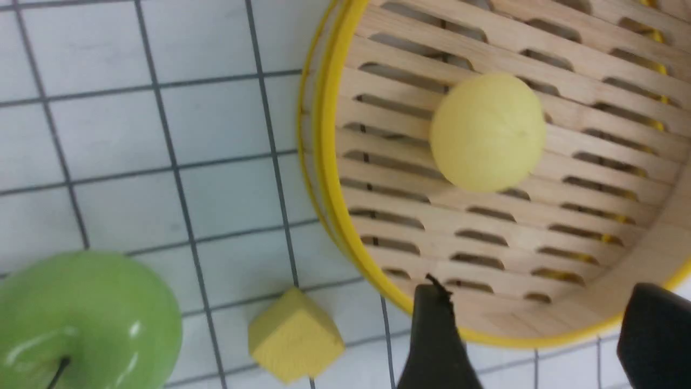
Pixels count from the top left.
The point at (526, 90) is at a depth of 0.18 m.
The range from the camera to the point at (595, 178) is 0.24 m.
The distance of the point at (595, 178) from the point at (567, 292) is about 0.06 m.
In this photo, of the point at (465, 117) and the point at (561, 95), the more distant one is the point at (561, 95).
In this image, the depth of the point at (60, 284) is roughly 0.18 m.
